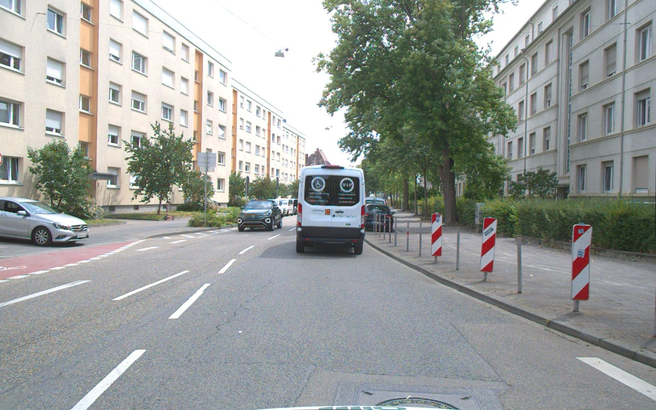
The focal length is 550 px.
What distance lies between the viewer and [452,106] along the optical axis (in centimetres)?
2969

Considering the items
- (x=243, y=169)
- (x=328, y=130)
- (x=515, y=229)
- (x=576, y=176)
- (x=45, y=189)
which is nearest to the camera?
(x=515, y=229)

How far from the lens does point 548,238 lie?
1836cm

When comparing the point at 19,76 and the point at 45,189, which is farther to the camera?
the point at 45,189

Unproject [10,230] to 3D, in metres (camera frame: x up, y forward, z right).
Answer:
(-0.91, 18.29, -10.72)

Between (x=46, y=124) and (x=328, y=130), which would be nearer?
(x=46, y=124)

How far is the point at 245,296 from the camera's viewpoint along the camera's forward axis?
344 inches

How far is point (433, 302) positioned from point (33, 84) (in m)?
28.3

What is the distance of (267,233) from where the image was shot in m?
25.3

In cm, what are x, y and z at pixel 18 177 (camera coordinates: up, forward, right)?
(120, 2888, -1649)

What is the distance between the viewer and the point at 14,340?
598 centimetres

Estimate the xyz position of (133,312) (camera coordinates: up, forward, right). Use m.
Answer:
(-1.43, 7.49, -2.71)

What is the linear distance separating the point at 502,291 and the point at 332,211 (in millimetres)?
6878

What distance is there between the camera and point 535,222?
755 inches

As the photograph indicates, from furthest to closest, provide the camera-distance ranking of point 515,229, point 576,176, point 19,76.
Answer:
1. point 576,176
2. point 19,76
3. point 515,229

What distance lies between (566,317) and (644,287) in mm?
3775

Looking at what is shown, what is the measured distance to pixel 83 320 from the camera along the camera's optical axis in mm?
7018

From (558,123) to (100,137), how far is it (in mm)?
31114

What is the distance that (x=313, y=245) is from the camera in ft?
53.2

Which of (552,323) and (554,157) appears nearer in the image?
(552,323)

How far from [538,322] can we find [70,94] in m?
32.2

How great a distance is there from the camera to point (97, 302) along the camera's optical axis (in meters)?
8.31

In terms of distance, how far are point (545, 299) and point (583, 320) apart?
1.24 meters
